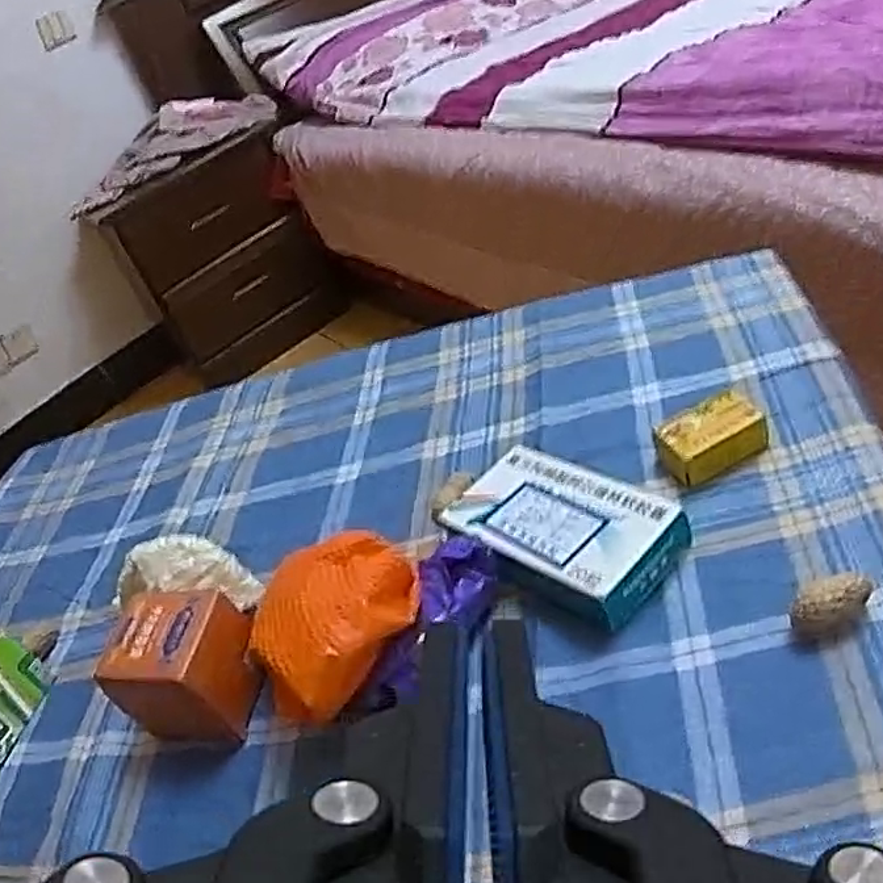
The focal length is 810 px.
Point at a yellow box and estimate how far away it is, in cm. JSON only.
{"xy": [712, 442], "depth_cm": 31.2}
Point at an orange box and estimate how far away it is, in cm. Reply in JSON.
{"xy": [180, 665], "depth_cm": 26.9}
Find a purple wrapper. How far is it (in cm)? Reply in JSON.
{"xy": [463, 580], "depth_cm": 29.4}
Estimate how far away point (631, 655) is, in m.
0.265
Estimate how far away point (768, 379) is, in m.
0.354
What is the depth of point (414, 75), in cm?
154.2
